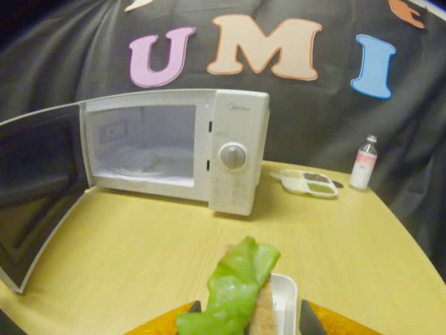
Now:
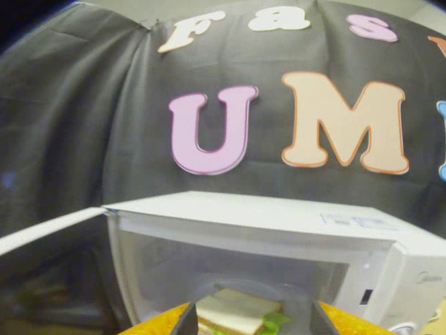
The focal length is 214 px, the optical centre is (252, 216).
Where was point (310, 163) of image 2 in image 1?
[228, 71]
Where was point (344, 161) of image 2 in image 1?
[256, 70]
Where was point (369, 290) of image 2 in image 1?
[211, 121]
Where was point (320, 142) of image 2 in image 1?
[238, 58]
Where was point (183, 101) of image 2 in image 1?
[140, 41]
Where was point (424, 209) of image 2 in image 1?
[336, 110]
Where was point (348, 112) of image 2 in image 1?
[263, 38]
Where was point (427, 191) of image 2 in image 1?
[338, 96]
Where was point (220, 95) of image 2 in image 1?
[168, 34]
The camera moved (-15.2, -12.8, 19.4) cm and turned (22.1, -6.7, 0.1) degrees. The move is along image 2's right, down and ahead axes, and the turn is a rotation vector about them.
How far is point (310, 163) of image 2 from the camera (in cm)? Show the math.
Same point in image 1: (228, 71)
Lens distortion: too large to triangulate
Depth ≈ 52.4 cm
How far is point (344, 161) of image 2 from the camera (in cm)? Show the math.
Same point in image 1: (256, 70)
Lens distortion: too large to triangulate
Depth ≈ 50.2 cm
